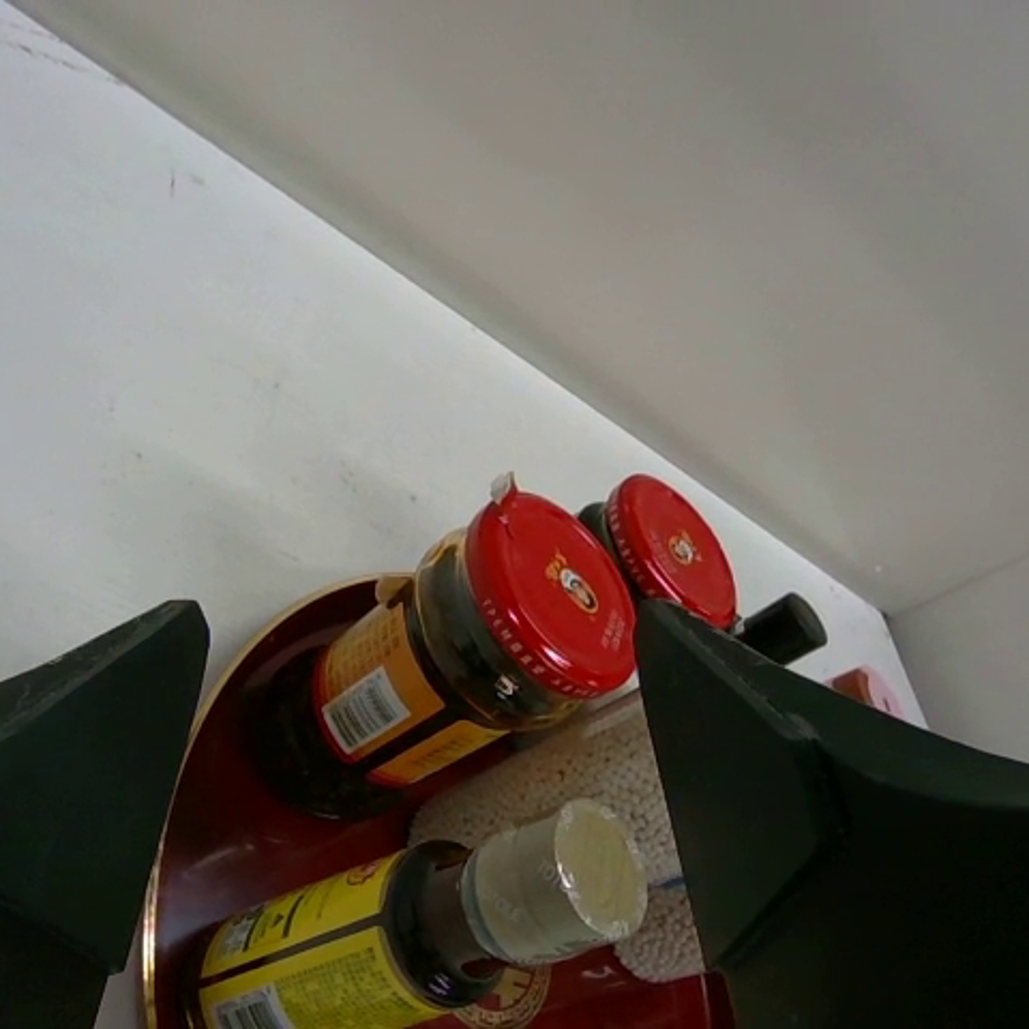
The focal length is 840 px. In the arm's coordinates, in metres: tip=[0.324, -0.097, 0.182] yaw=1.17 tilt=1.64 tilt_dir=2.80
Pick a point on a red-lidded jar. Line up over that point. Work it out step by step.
Red-lidded jar: at (509, 631)
Where the gripper would land: (53, 892)
Gap right in the picture ≈ 0.057 m
Gap up in the picture ≈ 0.044 m
Picture right, in the arm's axes = (cos(yaw), sin(yaw)) = (cos(1.17), sin(1.17)) = (0.390, 0.921)
Picture up, in the arm's axes = (-sin(yaw), cos(yaw)) = (-0.921, 0.390)
Move = gap right * picture right + gap up * picture up = 0.057 * (0.390, 0.921) + 0.044 * (-0.921, 0.390) = (-0.018, 0.070) m
Goal = tip + move = (0.324, -0.097) + (-0.018, 0.070) = (0.306, -0.027) m
Length of the move = sqrt((-0.018)^2 + 0.070^2) = 0.072 m
Already lined up (within 0.02 m)? 0.072 >= 0.02, so no
